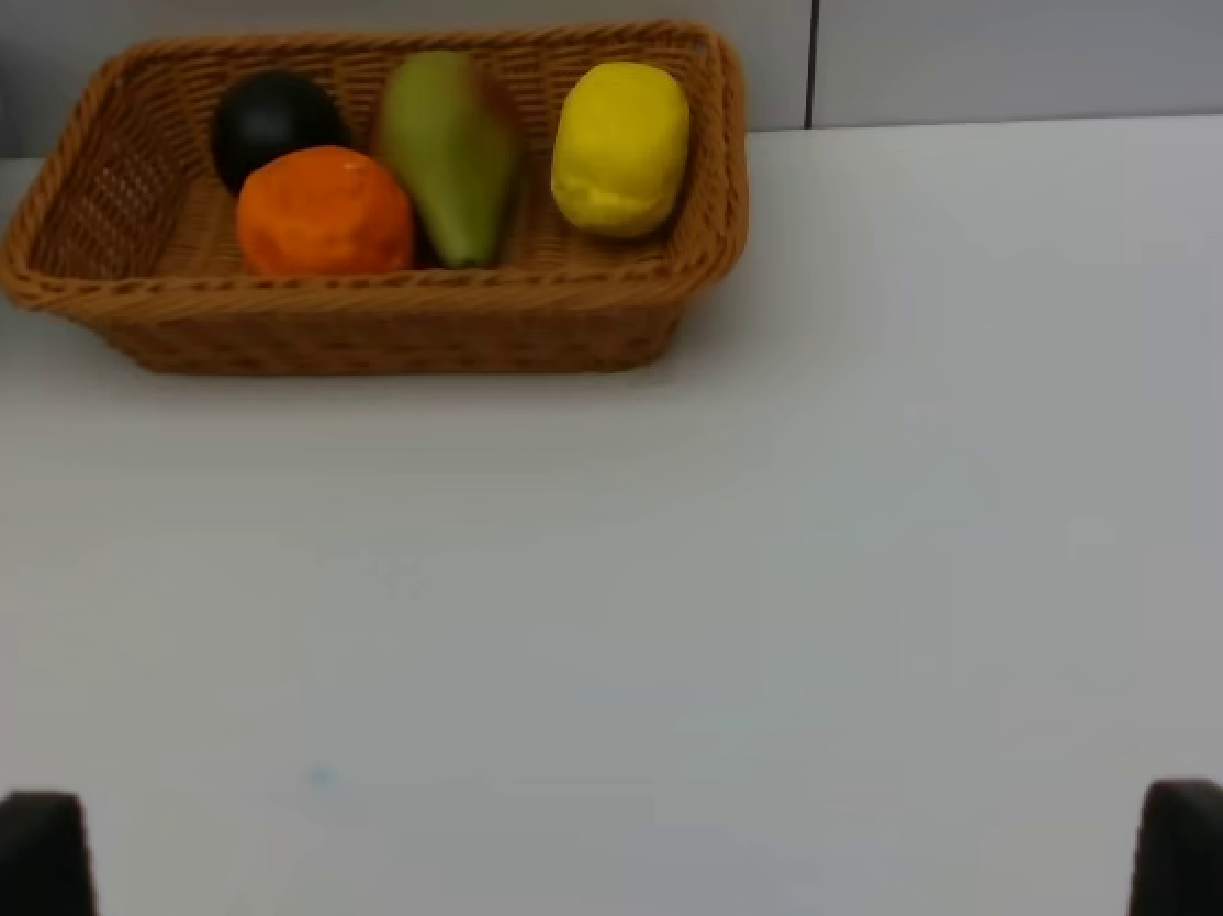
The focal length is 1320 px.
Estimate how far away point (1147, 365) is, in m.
0.536
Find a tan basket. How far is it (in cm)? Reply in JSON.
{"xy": [119, 244], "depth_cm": 59.2}
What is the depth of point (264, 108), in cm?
58.6
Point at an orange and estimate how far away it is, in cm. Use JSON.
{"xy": [323, 211], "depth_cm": 53.8}
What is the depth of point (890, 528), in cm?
48.8
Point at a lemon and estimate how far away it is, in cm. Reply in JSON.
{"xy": [626, 119], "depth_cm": 55.9}
